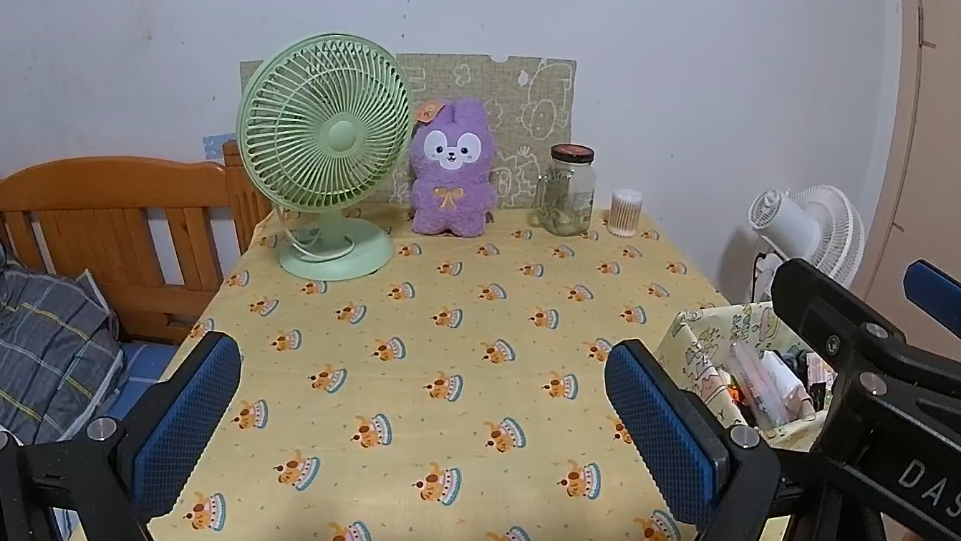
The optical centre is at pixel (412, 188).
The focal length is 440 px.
<question>where is the green desk fan relative to the camera? answer as x, y, z in millimeters, using x right, y up, z backward.</question>
<answer>-104, 62, -482</answer>
<question>Determine the vector, in millimeters, from the camera's origin to the purple plush bunny, with components along x right, y up, z backward.</question>
<answer>50, 59, -684</answer>
